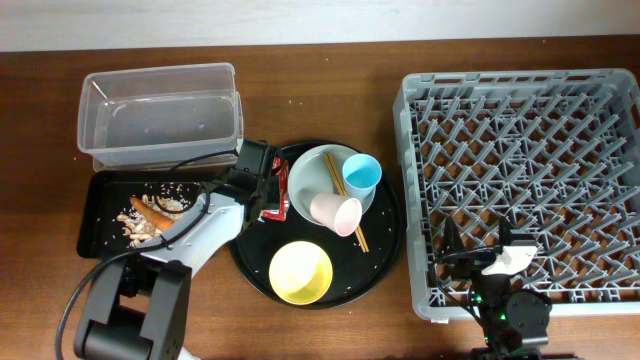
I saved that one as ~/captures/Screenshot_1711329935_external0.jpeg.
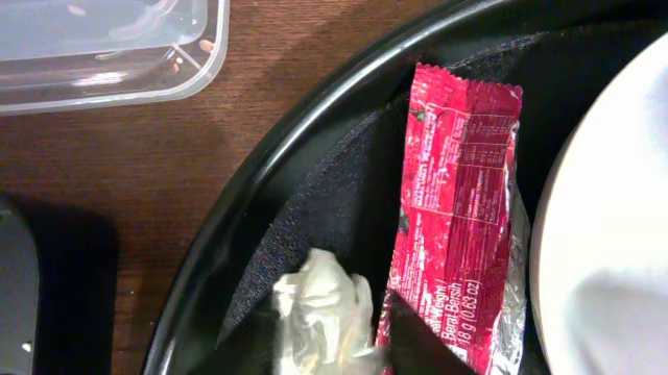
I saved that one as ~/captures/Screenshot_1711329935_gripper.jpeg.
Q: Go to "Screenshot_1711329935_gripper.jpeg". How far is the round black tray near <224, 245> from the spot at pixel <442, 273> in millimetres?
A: 74
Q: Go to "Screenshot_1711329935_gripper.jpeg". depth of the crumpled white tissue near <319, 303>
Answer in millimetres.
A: 97
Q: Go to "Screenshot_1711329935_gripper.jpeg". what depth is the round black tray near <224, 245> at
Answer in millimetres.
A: 115
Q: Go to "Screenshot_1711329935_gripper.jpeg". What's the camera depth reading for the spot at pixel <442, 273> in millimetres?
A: 114
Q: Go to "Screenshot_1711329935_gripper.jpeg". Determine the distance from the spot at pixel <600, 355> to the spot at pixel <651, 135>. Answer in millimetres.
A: 81
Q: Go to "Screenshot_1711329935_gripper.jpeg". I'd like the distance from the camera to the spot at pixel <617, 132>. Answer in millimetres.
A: 114
